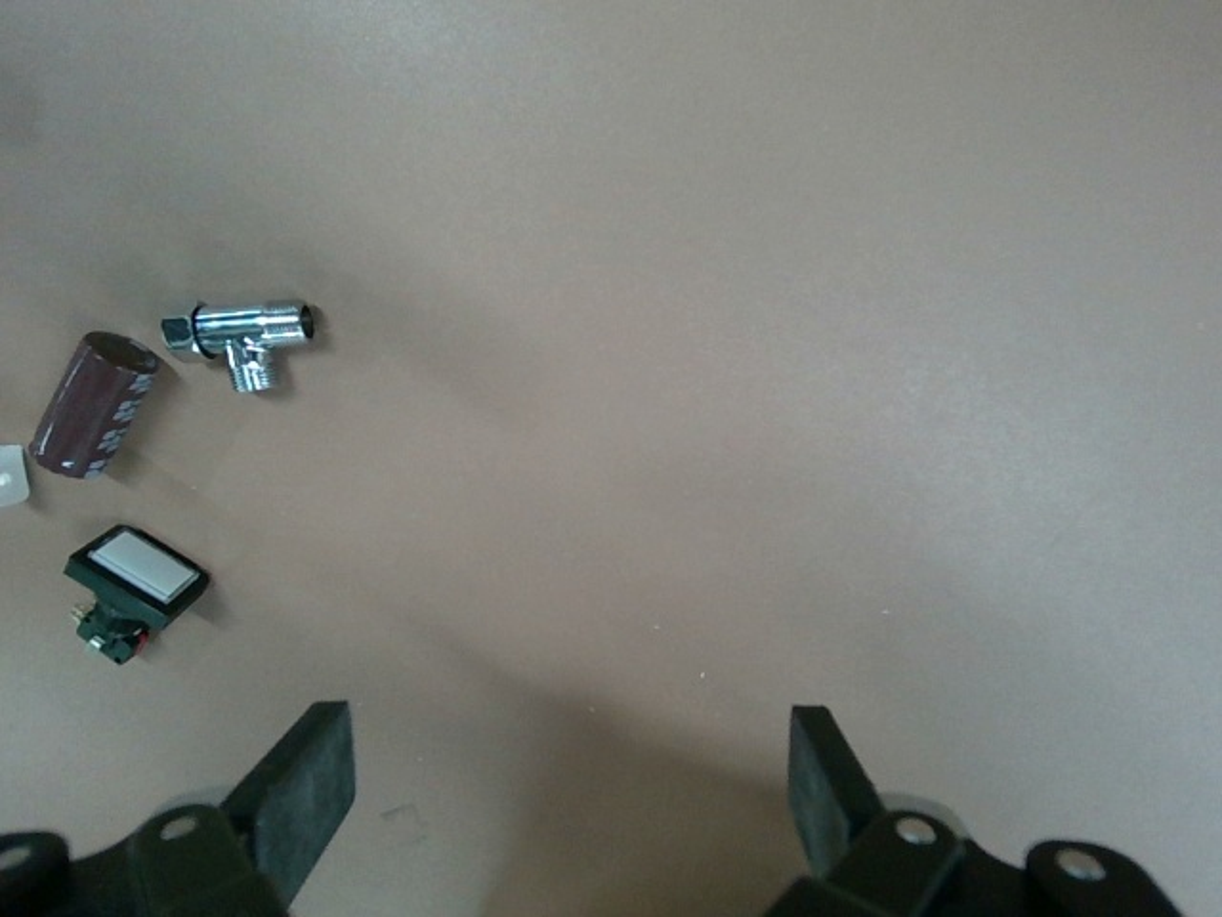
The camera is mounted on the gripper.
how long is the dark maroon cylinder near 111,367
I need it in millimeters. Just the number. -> 66
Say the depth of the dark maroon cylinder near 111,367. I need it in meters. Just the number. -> 0.309
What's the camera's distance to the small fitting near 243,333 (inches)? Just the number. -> 12.2
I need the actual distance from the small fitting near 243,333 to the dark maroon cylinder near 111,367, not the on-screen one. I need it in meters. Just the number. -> 0.057
